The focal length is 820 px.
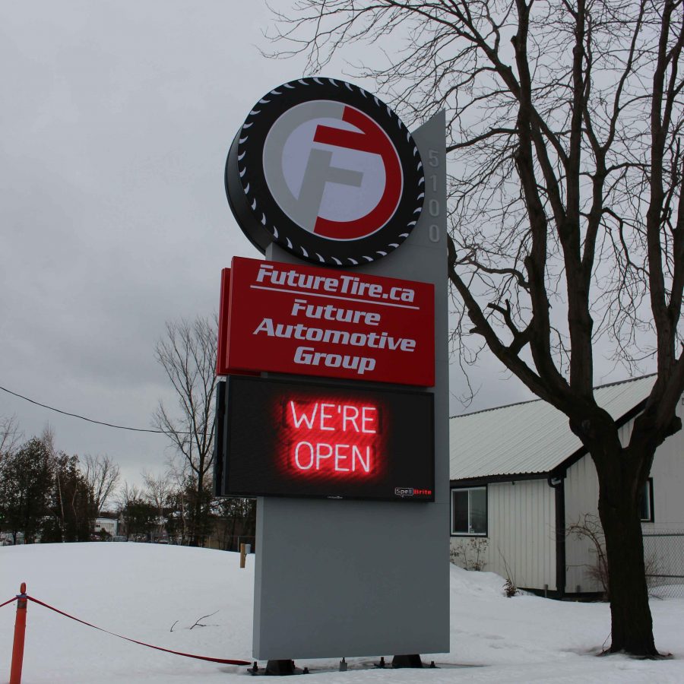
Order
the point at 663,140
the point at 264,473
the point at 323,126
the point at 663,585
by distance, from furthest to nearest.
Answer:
the point at 663,585, the point at 663,140, the point at 323,126, the point at 264,473

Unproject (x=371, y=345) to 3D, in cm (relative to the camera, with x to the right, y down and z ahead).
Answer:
(32, 4, 912)

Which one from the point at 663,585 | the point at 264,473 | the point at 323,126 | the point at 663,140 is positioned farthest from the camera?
the point at 663,585

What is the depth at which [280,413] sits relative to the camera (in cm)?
826

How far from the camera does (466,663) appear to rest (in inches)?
367

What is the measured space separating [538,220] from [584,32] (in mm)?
2655

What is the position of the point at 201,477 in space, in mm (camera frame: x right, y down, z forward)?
(-7021, 6756, 40906)

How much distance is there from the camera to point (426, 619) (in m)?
8.91

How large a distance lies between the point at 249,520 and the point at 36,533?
39.2ft

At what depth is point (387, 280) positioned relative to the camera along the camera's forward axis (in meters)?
9.41

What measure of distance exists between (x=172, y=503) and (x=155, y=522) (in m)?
2.04

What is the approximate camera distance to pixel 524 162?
449 inches

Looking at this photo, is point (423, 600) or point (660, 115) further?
point (660, 115)

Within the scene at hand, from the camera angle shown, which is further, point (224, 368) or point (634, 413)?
point (634, 413)

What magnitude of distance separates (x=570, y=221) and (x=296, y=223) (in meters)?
4.33

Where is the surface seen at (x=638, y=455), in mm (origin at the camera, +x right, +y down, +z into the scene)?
(3810, 1462, 10570)

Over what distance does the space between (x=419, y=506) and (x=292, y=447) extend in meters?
1.77

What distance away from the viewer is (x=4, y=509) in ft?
145

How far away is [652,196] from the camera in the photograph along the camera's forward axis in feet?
36.9

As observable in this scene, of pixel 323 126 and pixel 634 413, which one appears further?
pixel 634 413

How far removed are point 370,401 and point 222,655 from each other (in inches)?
143

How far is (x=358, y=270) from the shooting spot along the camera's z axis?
954 centimetres

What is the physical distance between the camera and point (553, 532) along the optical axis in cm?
1919
